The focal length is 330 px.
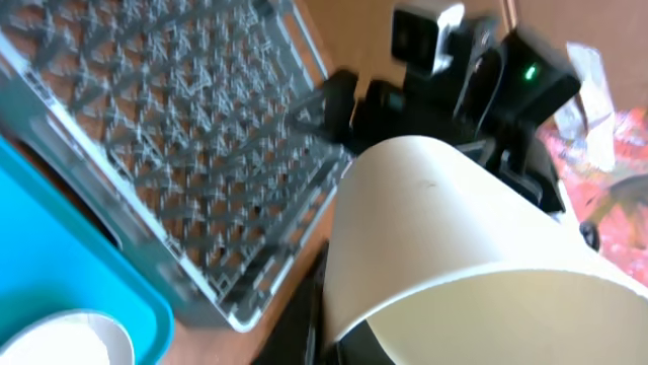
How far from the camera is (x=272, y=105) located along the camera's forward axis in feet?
2.173

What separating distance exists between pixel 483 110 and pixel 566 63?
0.067m

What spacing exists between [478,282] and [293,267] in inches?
21.59

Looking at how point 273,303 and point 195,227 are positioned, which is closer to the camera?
point 195,227

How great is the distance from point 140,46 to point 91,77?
87 millimetres

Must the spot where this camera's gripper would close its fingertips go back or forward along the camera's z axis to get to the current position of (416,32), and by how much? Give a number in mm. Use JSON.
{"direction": "forward", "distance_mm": 125}

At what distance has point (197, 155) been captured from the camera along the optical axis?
0.502 meters

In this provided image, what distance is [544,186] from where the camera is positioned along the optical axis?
288mm

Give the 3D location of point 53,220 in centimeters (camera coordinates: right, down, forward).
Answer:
(-29.0, 3.9, 34.6)

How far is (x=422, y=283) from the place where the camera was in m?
0.060

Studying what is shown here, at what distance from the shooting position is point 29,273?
32.4 centimetres

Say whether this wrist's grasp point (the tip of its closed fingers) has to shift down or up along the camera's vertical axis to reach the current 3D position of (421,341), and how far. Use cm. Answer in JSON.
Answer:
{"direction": "down", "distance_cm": 2.1}

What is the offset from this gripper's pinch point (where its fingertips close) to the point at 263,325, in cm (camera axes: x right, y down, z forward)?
(-10.4, 20.7, 46.0)

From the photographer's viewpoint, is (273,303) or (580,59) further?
(580,59)

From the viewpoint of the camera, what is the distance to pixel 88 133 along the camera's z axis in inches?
15.16

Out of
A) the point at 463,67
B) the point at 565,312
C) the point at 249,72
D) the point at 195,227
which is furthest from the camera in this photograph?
the point at 249,72

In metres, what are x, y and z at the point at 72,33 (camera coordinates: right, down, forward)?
(-0.302, -0.179, 0.388)

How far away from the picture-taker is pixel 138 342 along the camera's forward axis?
15.48 inches

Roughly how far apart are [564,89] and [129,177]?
46.6cm

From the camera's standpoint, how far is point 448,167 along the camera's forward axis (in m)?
0.100

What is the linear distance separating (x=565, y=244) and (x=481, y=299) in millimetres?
57

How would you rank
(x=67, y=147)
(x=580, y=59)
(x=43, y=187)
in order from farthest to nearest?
(x=580, y=59) > (x=43, y=187) > (x=67, y=147)

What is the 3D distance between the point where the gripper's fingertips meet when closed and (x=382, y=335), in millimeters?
32

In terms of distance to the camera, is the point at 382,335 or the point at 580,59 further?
the point at 580,59

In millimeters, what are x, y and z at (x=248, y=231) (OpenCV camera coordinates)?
(-130, 80, 555)

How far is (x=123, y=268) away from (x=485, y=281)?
1.326ft

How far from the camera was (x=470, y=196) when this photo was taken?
0.082m
